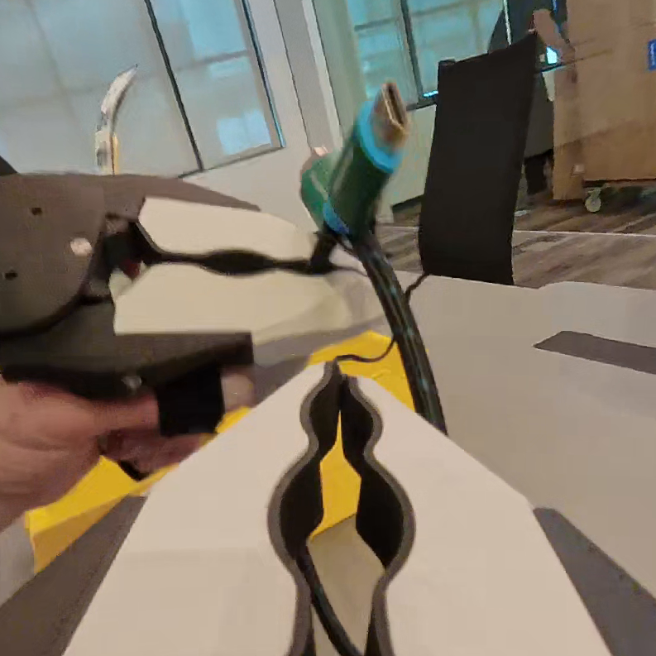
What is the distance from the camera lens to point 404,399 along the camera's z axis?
477mm

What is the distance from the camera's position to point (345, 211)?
187 millimetres

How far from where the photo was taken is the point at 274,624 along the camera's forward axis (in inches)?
2.82

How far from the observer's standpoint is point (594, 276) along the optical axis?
3110 millimetres

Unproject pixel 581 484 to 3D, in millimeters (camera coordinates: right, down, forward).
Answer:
(178, 112, 448)

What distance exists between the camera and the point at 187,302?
20.9cm

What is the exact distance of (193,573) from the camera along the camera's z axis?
0.08 metres

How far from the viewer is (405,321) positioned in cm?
17.3

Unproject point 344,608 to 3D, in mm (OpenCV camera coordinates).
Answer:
(11, 175, 385)

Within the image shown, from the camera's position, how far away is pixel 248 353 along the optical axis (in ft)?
0.68

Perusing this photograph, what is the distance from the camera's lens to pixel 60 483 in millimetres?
257
